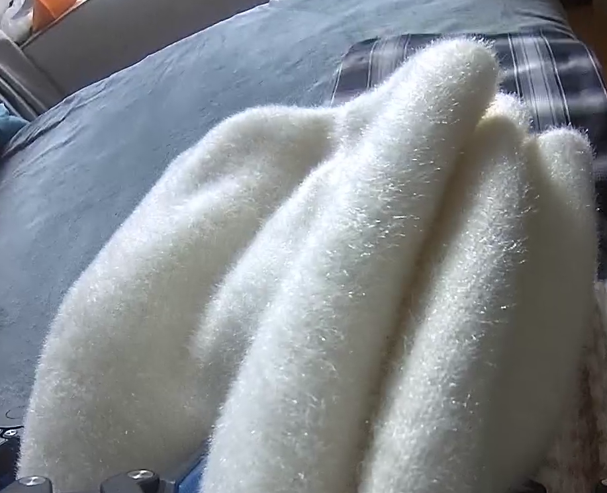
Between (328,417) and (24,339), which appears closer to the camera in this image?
(328,417)

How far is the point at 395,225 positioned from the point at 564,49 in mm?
378

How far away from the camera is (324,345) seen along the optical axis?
80 millimetres

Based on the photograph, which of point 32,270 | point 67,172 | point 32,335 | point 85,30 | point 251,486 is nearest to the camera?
point 251,486

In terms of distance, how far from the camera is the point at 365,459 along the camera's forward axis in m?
0.074

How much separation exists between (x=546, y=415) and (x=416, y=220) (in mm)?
44

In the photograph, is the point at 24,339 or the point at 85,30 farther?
the point at 85,30

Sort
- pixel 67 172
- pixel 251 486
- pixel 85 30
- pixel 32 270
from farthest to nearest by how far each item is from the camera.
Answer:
pixel 85 30 → pixel 67 172 → pixel 32 270 → pixel 251 486

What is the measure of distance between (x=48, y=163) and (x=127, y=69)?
342mm

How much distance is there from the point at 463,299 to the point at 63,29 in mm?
2273

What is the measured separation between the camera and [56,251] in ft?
2.522

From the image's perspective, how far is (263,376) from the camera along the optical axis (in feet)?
0.267

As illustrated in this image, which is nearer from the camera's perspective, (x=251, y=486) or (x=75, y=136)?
(x=251, y=486)

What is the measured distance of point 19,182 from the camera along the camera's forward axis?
110.6cm

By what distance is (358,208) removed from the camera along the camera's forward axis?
0.087 meters

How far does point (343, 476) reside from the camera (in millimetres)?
73

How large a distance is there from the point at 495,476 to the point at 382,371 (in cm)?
2.8

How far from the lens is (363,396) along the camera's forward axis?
7.8cm

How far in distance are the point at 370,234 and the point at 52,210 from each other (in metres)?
0.946

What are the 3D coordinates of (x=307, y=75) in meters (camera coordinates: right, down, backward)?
(0.004, -0.272, -0.744)

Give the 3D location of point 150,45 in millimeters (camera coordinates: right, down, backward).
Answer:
(-632, -858, -1873)

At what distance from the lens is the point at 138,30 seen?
1821 mm

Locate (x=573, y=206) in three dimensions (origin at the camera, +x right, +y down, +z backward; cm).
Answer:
(5.3, -1.0, -8.7)
